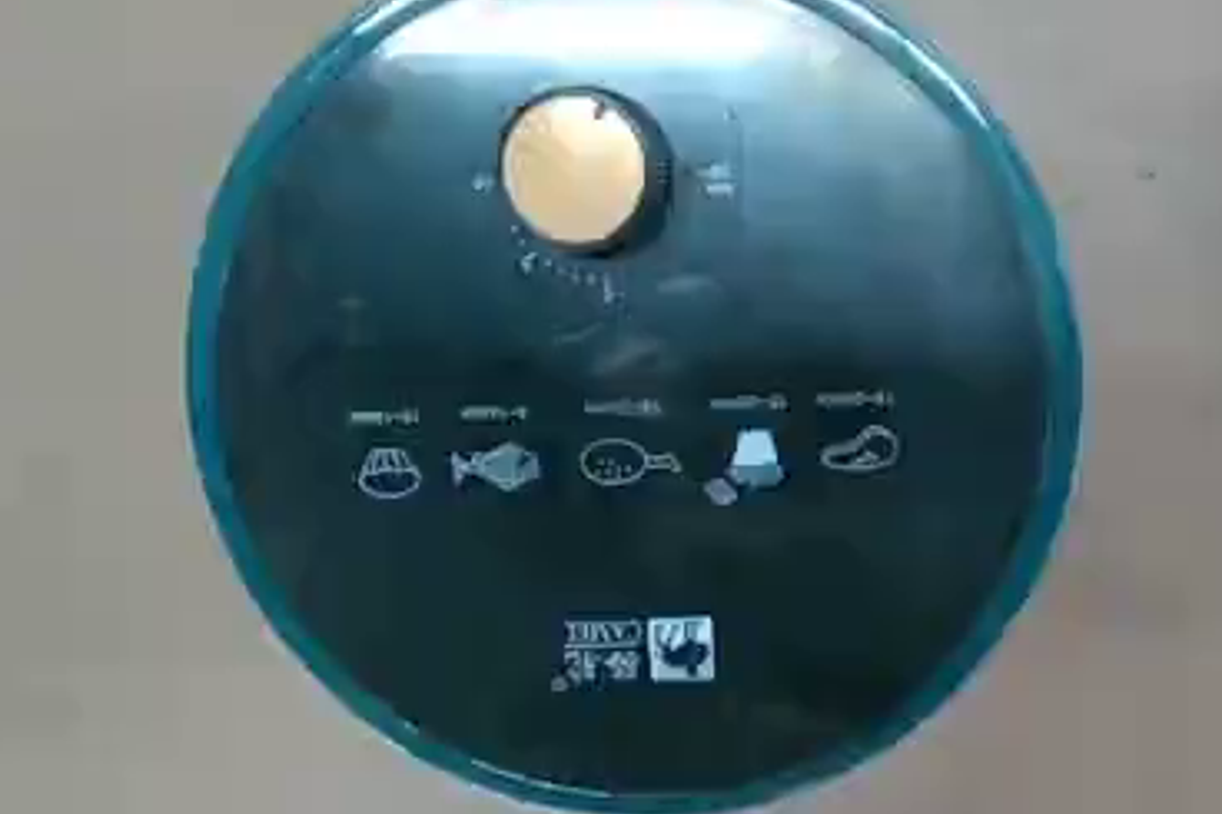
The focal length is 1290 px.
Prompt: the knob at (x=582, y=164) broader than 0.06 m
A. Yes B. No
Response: B

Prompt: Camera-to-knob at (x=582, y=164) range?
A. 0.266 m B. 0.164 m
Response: A

